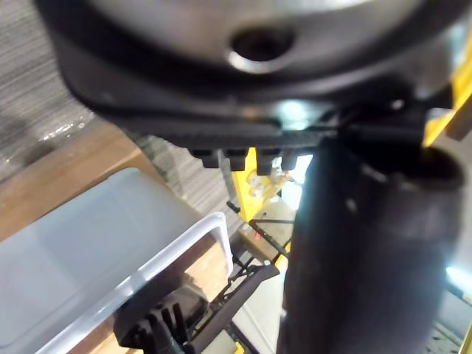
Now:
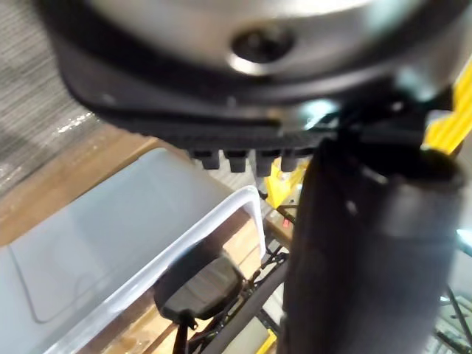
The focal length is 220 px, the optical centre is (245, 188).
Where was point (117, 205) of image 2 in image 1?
[84, 227]
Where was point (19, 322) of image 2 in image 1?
out of view
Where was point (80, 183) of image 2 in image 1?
[45, 201]
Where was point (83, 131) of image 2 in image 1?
[51, 147]
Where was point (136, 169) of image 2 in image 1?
[105, 189]
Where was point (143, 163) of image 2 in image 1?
[113, 184]
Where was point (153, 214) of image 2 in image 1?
[120, 238]
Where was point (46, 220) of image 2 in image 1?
[7, 240]
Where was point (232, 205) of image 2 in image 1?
[200, 231]
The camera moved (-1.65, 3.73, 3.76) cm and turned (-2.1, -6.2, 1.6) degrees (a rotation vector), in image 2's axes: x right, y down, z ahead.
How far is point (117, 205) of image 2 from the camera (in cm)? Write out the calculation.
Same point in image 1: (84, 227)
Lens distortion: small
Without the rotation = (84, 227) rotated by (2.1, 6.2, -1.6) degrees = (120, 220)
Disparity in y = 220 - 205 = 15 px
Pixels from centre = 220 - 188 = 32 px
Depth = (focal length * move down - pixels from centre * move ahead) / disparity = (220 * 3.73 - 32 * 3.76) / 15 = (820.6 - 120.32) / 15 = 700.28 / 15 = 46.7 cm
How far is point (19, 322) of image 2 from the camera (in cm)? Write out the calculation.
Same point in image 1: out of view, so can't triangulate
Estimated depth ~ 37.2 cm
